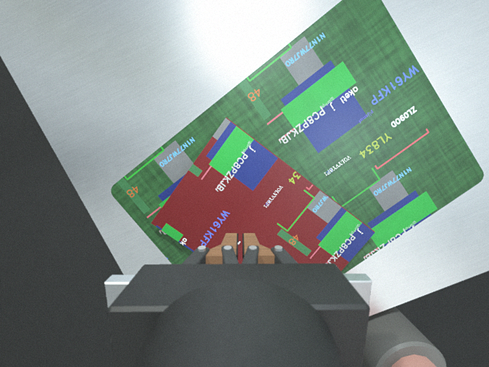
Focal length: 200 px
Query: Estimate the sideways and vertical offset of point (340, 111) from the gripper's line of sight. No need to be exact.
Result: right 4 inches, then up 4 inches
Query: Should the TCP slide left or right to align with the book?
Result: right
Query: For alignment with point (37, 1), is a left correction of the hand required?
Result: yes
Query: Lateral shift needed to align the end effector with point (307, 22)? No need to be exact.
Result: right 3 inches
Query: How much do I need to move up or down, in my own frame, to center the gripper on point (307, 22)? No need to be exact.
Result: up 8 inches
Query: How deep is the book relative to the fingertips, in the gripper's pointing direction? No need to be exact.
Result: around 3 inches
